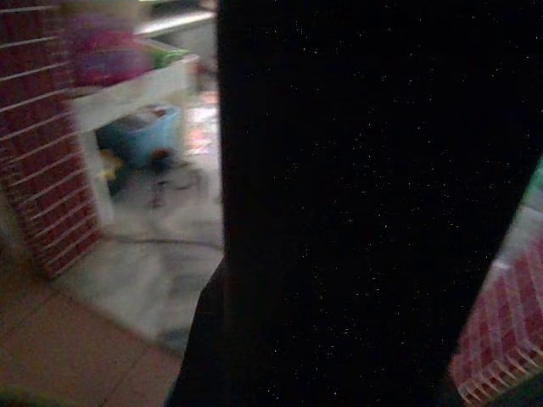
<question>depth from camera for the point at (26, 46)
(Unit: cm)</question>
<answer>The camera is 59.3cm from the point at (26, 46).</answer>
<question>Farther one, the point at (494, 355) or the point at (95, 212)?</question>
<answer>Looks like the point at (95, 212).</answer>
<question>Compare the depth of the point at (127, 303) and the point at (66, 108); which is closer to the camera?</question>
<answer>Closer: the point at (66, 108)</answer>
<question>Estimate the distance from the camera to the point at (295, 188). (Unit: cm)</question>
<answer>Estimated at 5.3cm.</answer>
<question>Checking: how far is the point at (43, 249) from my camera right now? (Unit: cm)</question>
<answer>The point at (43, 249) sits about 79.8cm away.</answer>
